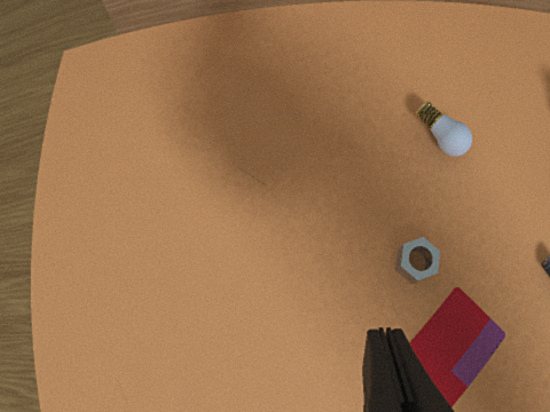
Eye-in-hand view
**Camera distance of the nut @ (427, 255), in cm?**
22.7 cm.

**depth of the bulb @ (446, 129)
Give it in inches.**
9.6 in.

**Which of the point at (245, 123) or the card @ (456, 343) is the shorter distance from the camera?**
The card @ (456, 343).

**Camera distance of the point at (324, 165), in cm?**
26.1 cm.

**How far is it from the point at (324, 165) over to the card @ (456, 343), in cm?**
15.5 cm.

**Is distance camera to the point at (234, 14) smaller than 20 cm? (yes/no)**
No.

